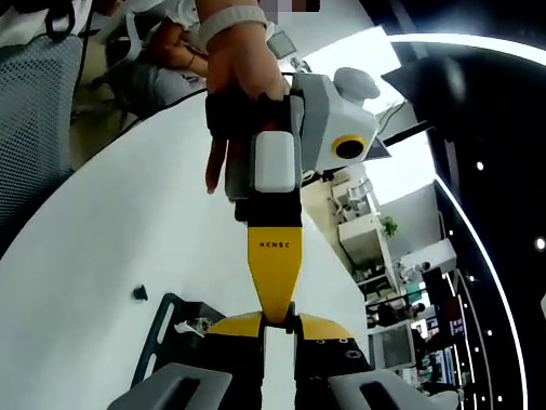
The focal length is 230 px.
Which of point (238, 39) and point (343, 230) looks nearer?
point (238, 39)

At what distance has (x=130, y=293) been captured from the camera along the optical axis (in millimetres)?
210

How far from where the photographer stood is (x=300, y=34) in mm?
3460

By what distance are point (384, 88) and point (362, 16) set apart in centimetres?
156.5

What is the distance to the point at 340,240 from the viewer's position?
4.23 meters

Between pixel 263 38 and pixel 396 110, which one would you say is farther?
pixel 396 110

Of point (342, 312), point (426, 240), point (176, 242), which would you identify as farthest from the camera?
point (426, 240)

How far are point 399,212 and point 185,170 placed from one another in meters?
5.70

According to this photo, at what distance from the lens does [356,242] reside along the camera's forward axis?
416.2 centimetres

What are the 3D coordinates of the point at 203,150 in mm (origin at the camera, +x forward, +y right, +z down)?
(434, -138, -108)

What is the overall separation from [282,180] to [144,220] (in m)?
0.23

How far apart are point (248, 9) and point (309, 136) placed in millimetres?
129

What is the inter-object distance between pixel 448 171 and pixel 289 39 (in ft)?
14.47

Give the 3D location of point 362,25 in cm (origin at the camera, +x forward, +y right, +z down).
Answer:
(314.7, 172.4, -346.6)

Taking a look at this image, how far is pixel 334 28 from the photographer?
3296mm

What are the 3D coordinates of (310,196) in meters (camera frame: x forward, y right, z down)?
(3.959, 0.662, -0.150)

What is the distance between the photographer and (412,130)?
0.81 meters

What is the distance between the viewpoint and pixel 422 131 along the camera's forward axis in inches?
31.35

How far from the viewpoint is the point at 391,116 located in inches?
155.35

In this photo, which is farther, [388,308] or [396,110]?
[396,110]

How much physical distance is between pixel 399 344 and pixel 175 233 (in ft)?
7.86

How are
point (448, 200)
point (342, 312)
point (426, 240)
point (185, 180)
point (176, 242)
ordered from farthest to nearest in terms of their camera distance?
point (426, 240)
point (448, 200)
point (342, 312)
point (185, 180)
point (176, 242)

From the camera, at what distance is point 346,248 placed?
4.28 metres
